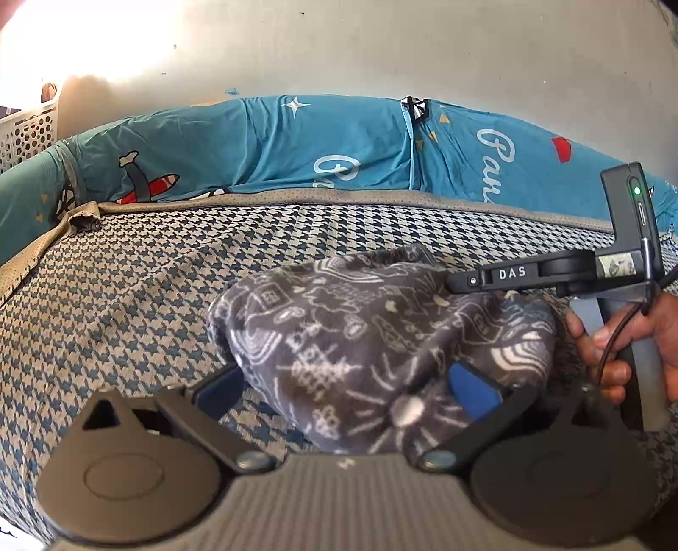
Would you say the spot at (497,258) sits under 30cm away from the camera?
No.
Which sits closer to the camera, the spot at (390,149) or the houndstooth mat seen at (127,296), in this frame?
The houndstooth mat seen at (127,296).
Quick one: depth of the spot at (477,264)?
~38.8cm.
